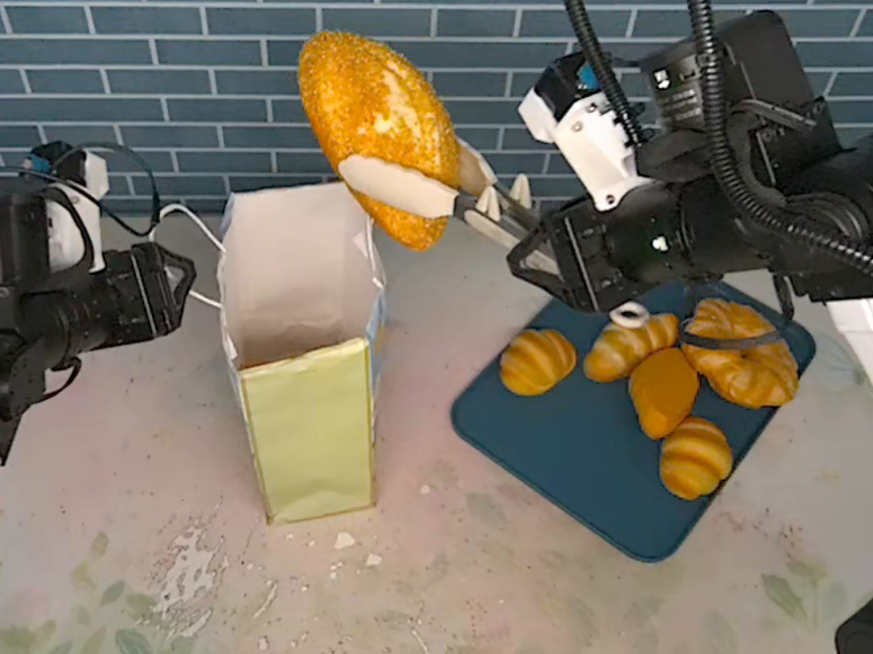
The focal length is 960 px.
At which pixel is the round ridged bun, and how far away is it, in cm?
(536, 363), 104.8 cm
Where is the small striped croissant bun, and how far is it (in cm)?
(698, 455), 97.8 cm
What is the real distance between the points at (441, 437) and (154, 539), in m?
0.32
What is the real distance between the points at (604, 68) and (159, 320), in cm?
34.4
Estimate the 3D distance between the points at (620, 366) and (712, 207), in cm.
58.4
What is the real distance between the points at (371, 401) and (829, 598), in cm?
48.8
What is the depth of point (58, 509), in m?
0.98
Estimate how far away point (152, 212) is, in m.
0.65
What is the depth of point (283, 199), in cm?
90.2
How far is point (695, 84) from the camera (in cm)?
46.8
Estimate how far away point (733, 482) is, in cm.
99.6
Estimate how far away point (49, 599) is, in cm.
92.2
